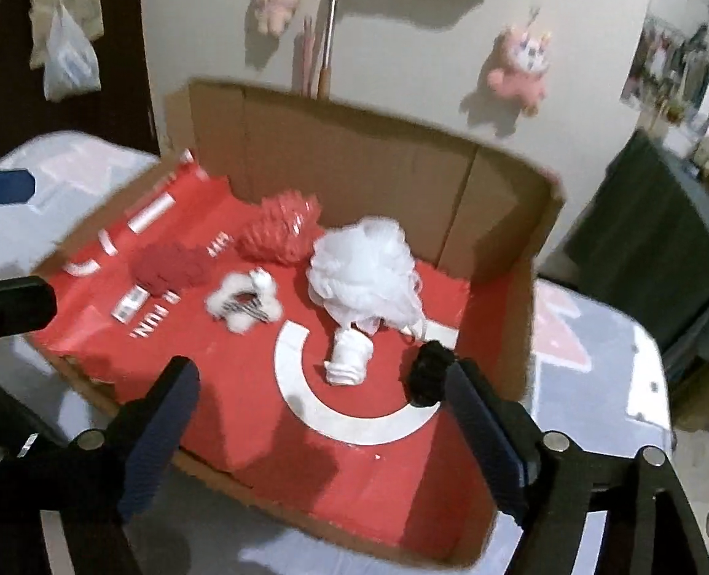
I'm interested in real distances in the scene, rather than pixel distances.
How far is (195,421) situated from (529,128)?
1175 millimetres

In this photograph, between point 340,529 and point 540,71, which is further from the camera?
point 540,71

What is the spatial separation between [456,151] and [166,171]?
0.281 m

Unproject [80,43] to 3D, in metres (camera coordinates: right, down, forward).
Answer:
(-0.834, -0.748, 0.753)

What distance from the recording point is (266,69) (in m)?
1.151

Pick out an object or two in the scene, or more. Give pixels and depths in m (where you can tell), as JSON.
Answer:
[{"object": "small white roll", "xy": [349, 359], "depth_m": 0.268}, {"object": "cardboard box", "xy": [496, 190], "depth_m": 0.288}, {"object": "red mesh pouf", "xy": [284, 230]}, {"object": "black soft ball", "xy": [429, 374], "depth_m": 0.265}, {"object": "white mesh pouf", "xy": [367, 270]}, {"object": "white fluffy bunny scrunchie", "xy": [244, 301], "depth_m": 0.305}]

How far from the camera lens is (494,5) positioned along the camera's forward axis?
788 mm

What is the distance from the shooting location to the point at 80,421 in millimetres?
218

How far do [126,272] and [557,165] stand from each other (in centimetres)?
121.9

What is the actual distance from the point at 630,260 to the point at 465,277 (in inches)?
30.94

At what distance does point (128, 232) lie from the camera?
0.319 m

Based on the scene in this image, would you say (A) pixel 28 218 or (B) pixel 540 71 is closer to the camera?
(A) pixel 28 218

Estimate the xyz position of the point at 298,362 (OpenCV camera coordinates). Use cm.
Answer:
(-4.2, 5.8, 28.3)

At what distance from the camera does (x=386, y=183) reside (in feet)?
1.069

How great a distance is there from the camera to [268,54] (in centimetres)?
110.7

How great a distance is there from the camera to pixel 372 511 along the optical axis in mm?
216

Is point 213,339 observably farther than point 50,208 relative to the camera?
No

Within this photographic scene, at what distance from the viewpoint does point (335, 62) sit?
106.8cm
